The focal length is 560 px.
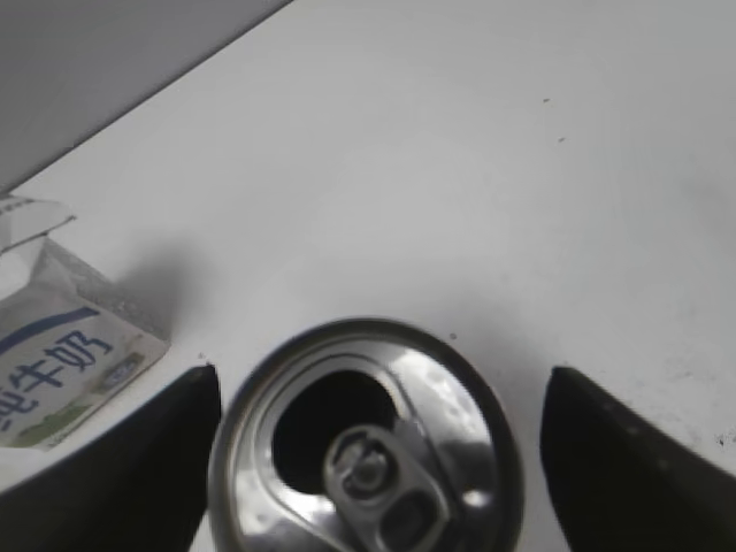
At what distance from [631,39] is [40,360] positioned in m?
0.307

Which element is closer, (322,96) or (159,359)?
(159,359)

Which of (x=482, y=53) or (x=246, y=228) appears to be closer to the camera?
(x=246, y=228)

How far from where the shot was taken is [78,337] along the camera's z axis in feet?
0.626

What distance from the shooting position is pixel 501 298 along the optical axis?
246mm

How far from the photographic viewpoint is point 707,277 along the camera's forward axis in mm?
248

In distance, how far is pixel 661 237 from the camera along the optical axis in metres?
0.256

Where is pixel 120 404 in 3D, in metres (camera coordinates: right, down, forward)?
(-0.102, 0.058, 0.230)

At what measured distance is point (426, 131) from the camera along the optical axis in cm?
27.7

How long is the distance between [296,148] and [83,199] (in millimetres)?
100

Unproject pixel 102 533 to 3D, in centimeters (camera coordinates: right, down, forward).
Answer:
(-3.5, 3.5, 7.3)

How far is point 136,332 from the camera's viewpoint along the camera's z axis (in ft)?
0.704

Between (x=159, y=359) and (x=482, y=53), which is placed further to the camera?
(x=482, y=53)

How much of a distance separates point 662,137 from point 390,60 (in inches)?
5.48

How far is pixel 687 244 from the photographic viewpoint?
25.4 centimetres

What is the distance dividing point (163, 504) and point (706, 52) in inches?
12.76

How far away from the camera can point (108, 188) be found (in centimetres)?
26.4

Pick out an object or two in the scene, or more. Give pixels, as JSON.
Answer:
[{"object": "silver lid", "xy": [368, 453]}]
